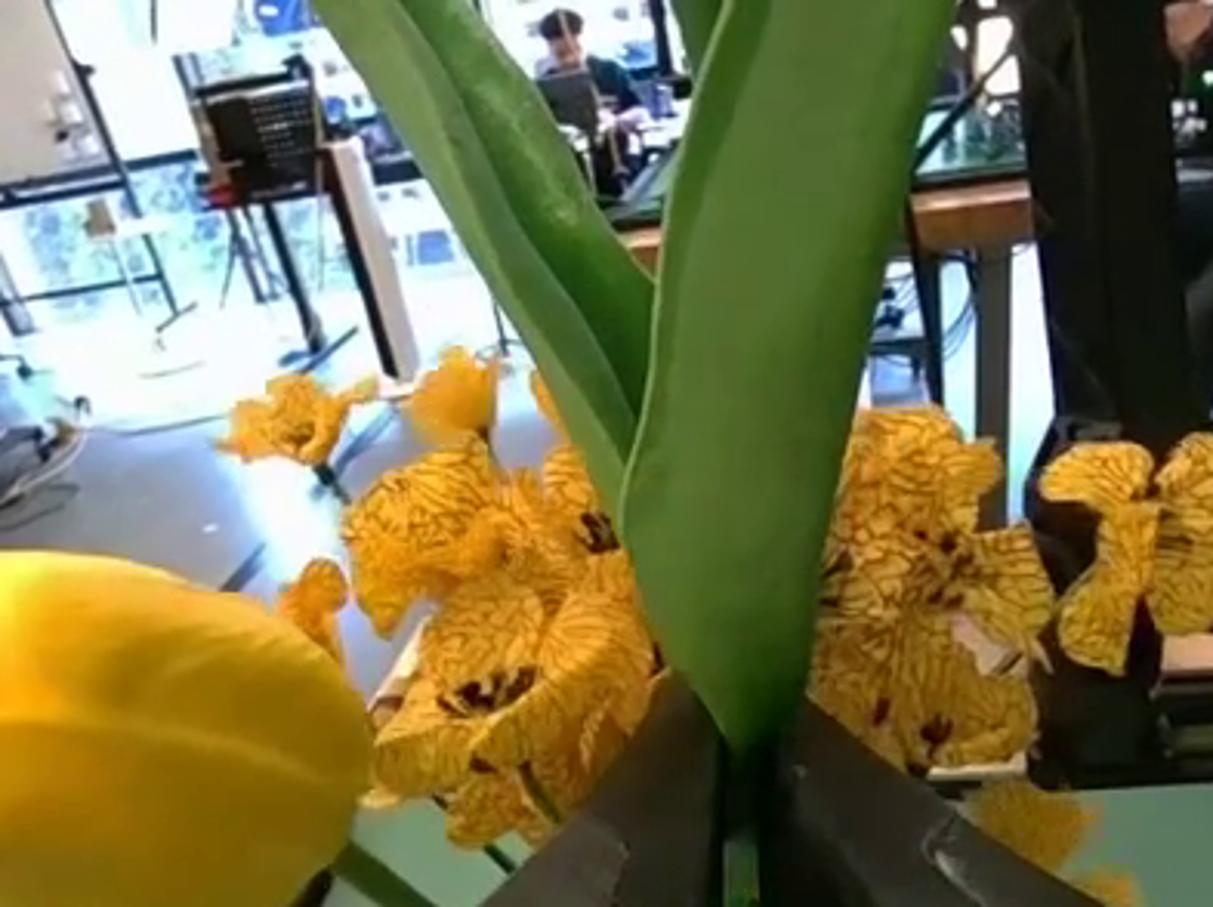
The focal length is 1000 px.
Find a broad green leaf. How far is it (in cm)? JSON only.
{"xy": [782, 214], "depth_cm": 8.0}
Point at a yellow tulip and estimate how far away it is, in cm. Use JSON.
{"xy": [63, 754], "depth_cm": 7.3}
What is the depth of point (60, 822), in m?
0.073
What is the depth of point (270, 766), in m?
0.084
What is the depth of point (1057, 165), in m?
0.361
